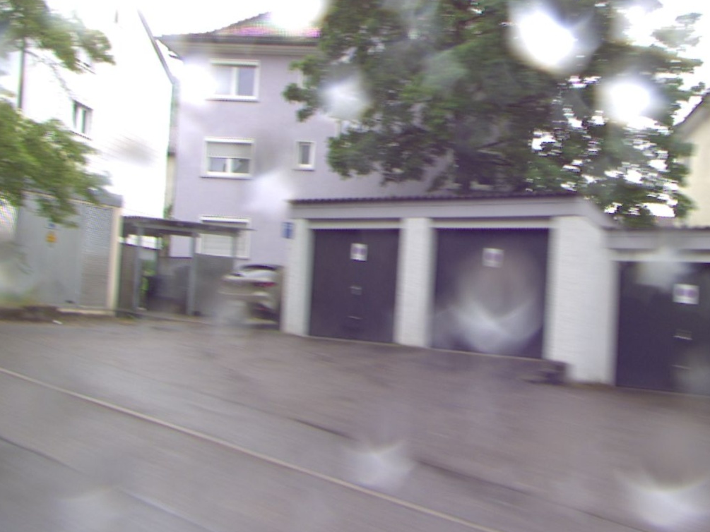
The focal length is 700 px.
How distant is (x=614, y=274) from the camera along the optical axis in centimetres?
1167

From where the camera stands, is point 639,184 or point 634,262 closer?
point 634,262

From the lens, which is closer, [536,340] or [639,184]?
[536,340]

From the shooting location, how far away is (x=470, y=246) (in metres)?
12.3

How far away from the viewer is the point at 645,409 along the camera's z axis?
877cm

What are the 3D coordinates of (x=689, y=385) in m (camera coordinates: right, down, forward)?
(5.55, 1.91, 10.84)

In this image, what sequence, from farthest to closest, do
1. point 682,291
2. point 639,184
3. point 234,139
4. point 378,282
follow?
point 234,139 > point 639,184 > point 378,282 > point 682,291

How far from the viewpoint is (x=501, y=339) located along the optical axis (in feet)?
38.4

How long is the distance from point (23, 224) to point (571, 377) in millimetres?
12147

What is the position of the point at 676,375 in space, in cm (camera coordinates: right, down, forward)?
(538, 177, 1098)

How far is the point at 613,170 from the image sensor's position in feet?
72.8

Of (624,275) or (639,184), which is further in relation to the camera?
(639,184)

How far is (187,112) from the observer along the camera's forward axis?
26.9 metres

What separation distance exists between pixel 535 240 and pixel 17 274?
37.0 feet

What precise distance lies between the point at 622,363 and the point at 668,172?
749 centimetres

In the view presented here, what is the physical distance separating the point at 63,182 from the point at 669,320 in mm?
10939

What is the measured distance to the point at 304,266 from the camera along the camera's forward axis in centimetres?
1445

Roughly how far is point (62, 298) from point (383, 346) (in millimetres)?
8230

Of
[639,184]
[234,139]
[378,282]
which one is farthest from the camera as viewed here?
[234,139]

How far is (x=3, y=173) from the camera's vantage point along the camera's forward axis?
1239 cm

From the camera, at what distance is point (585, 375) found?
436 inches

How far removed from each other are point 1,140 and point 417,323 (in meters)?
7.44

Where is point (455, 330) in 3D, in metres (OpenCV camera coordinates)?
(1.81, 1.11, 12.31)
